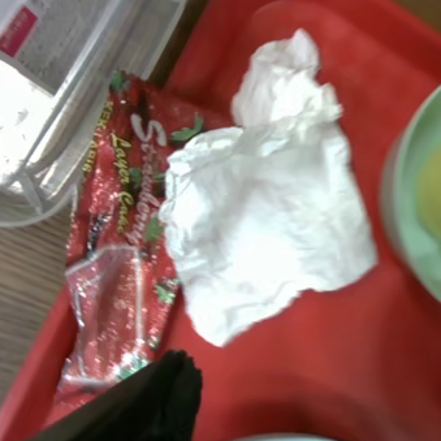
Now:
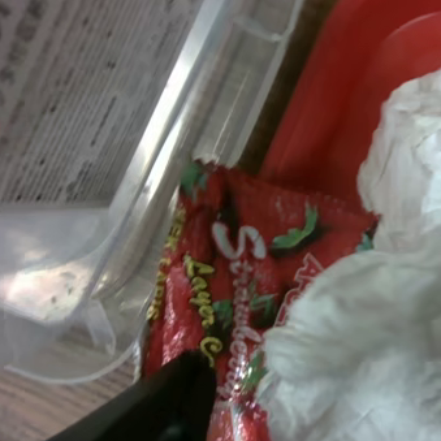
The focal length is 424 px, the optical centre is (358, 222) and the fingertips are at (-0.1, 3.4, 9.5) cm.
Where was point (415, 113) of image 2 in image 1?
[272, 63]
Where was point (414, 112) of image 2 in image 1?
[271, 63]
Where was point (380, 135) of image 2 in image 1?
[248, 77]
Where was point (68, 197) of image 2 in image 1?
[41, 76]
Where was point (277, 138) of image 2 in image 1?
[175, 71]
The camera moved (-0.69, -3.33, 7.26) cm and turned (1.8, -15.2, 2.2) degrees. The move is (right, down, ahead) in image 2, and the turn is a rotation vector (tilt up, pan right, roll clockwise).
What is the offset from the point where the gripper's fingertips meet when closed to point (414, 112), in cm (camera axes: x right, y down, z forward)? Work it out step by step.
In image 1: (271, 63)
Lens distortion: small
Corrected for the turn = (271, 63) rotated by (-1.8, 15.2, -2.2) degrees = (379, 82)
Shift in x = 379 - 414 = -35 px
Pixels from centre = 379 - 358 = 21 px
Depth = (focal length × move right - pixels from centre × move ahead) / shift = (424 × (-0.69) - 21 × 7.26) / (-35) = (-292.56 - 152.46) / (-35) = -445.02 / (-35) = 12.7 cm
Right of the camera = (x - centre x) × depth / focal length = (414 - 358) × 12.7 / 424 = 1.7 cm
Down from the camera = (y - centre y) × depth / focal length = (112 - 222) × 12.7 / 424 = -3.3 cm
From the fingertips = (right, down, depth) - fingertips = (1.7, -3.3, 12.7) - (-0.1, 3.4, 9.5) = (1.8, -6.7, 3.2) cm
If I closed now, would that point be between the fingertips? no
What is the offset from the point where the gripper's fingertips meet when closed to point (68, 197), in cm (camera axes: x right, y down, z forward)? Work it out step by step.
In image 1: (41, 76)
Lens distortion: small
Corrected for the turn = (41, 76) rotated by (-1.8, 15.2, -2.2) degrees = (188, 118)
Shift in x = 188 - 68 = 120 px
Pixels from centre = 188 - 358 = -170 px
Depth = (focal length × move right - pixels from centre × move ahead) / shift = (424 × (-0.69) - (-170) × 7.26) / 120 = (-292.56 - (-1234.2)) / 120 = 941.64 / 120 = 7.8 cm
Right of the camera = (x - centre x) × depth / focal length = (68 - 358) × 7.8 / 424 = -5.3 cm
Down from the camera = (y - centre y) × depth / focal length = (197 - 222) × 7.8 / 424 = -0.5 cm
From the fingertips = (right, down, depth) - fingertips = (-5.3, -0.5, 7.8) - (-0.1, 3.4, 9.5) = (-5.2, -3.9, -1.7) cm
If I closed now, would that point be between the fingertips? no
